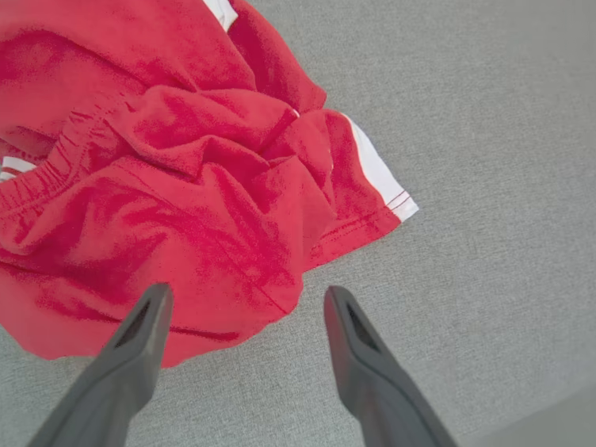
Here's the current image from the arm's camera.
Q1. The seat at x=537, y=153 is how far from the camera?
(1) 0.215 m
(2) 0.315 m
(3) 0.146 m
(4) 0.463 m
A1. 2

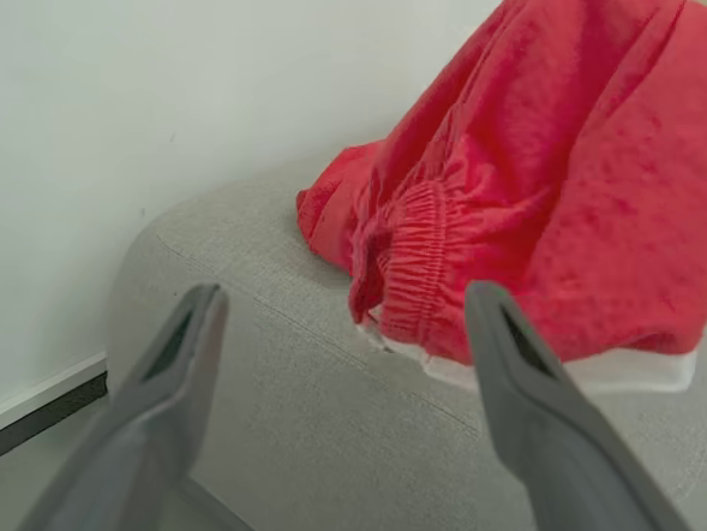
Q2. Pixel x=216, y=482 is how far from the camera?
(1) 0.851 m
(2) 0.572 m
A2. 2

